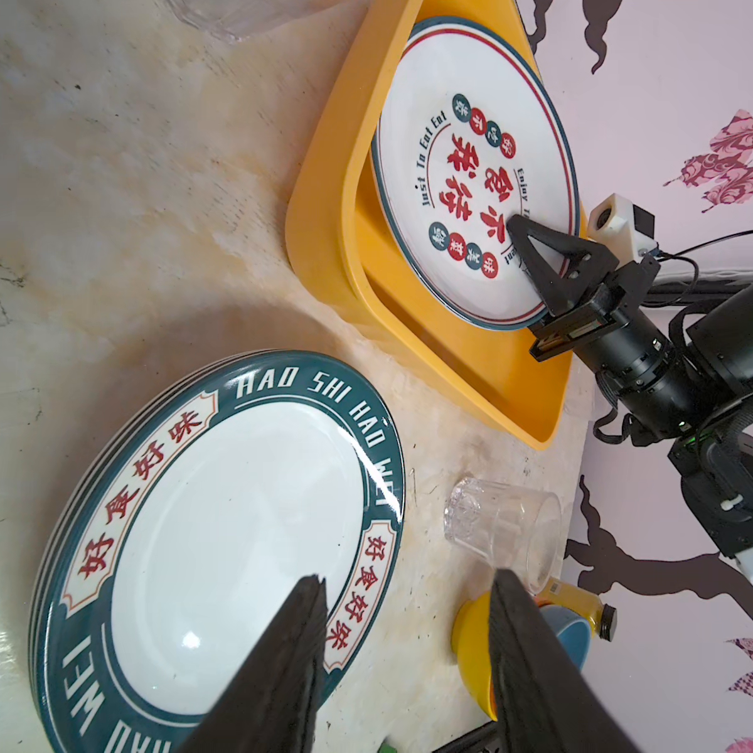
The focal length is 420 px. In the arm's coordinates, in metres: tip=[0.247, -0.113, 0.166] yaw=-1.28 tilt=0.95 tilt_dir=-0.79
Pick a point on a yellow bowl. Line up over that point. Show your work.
Yellow bowl: pixel (473, 632)
Going straight down, the gripper lands at: (150, 475)
Error right in the picture ≈ 0.286 m
Error up in the picture ≈ -0.226 m
Picture right, in the arm's axes = (cos(yaw), sin(yaw)) = (cos(-1.28), sin(-1.28)) = (0.287, -0.958)
Picture up, in the arm's axes = (-sin(yaw), cos(yaw)) = (0.958, 0.287)
Move = error right * picture right + error up * picture up = 0.286 * (0.287, -0.958) + (-0.226) * (0.958, 0.287) = (-0.134, -0.339) m
New position = tip + move = (0.247, -0.113) + (-0.134, -0.339) = (0.113, -0.452) m
Distance to move = sqrt((-0.134)^2 + (-0.339)^2) = 0.365 m
Lined up already (within 0.02 m)? 0.365 >= 0.02, so no
